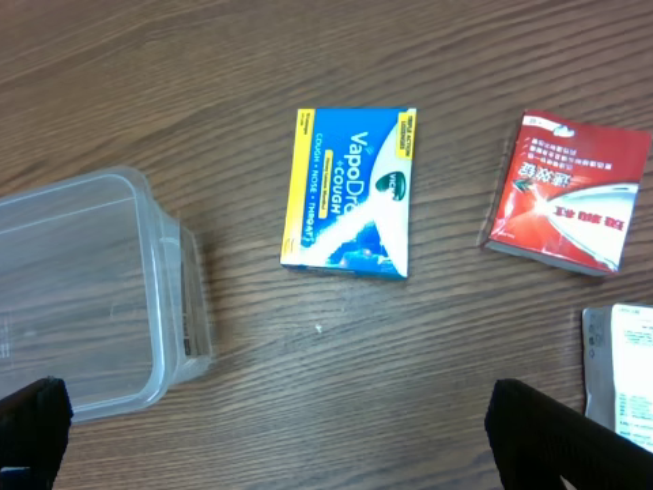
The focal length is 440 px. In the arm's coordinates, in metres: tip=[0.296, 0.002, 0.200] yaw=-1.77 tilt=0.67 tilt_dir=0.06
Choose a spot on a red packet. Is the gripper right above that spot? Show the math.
Red packet: pixel (577, 165)
Going straight down, the gripper lands at: (335, 360)
Error right in the picture ≈ 0.148 m
Error up in the picture ≈ 0.116 m
Picture right, in the arm's axes = (cos(yaw), sin(yaw)) = (cos(-1.77), sin(-1.77)) = (-0.198, -0.980)
Picture up, in the arm's axes = (-sin(yaw), cos(yaw)) = (0.980, -0.198)
Move = error right × picture right + error up × picture up = 0.148 × (-0.198, -0.980) + 0.116 × (0.980, -0.198) = (0.084, -0.168) m
New position = tip + move = (0.296, 0.002) + (0.084, -0.168) = (0.380, -0.166) m
Length of the move = √(0.084² + (-0.168)²) = 0.188 m
Lined up (within 0.02 m)? 0.188 ≥ 0.02, so no
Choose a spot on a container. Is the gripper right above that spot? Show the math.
Container: pixel (51, 279)
Going straight down, the gripper lands at: (335, 360)
Error right in the picture ≈ -0.228 m
Error up in the picture ≈ 0.060 m
Picture right, in the arm's axes = (cos(yaw), sin(yaw)) = (cos(-1.77), sin(-1.77)) = (-0.198, -0.980)
Picture up, in the arm's axes = (-sin(yaw), cos(yaw)) = (0.980, -0.198)
Move = error right × picture right + error up × picture up = -0.228 × (-0.198, -0.980) + 0.060 × (0.980, -0.198) = (0.104, 0.212) m
New position = tip + move = (0.296, 0.002) + (0.104, 0.212) = (0.400, 0.214) m
Length of the move = √(0.104² + 0.212²) = 0.236 m
Lined up (within 0.02 m)? 0.236 ≥ 0.02, so no
